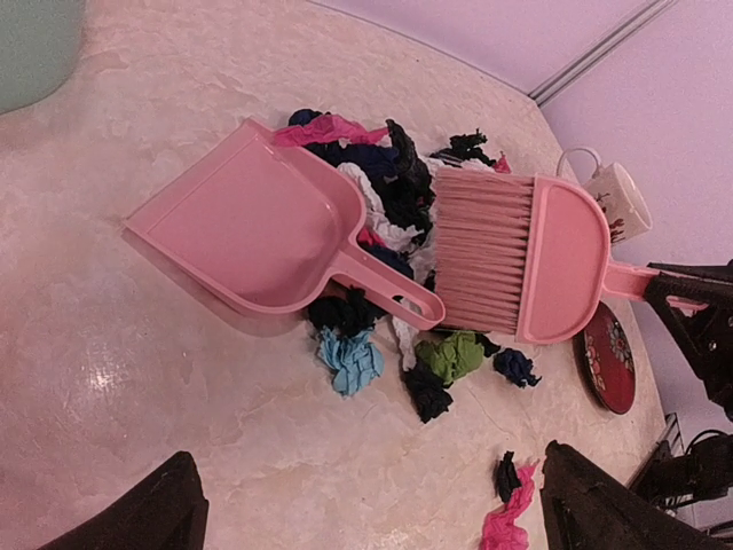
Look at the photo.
**If the white mug at (609, 186) were stacked directly on top of the pink dustpan at (260, 220), which way would the white mug at (609, 186) have to shift sideways in the image: right or left?**
Left.

**Would a hand coming straight in from the right edge of the frame pass the white mug at (609, 186)'s horizontal position before reaching the pink dustpan at (260, 220)'s?**
Yes.

